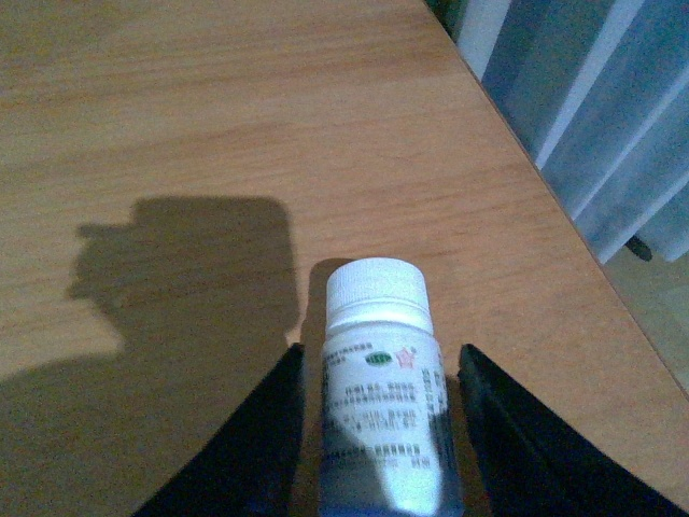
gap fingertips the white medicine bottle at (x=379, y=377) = 1.3 cm
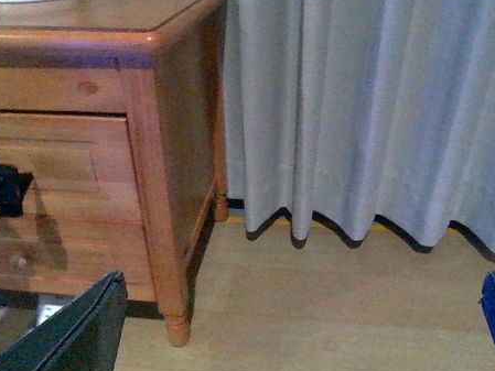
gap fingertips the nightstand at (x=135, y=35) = 40.0 cm
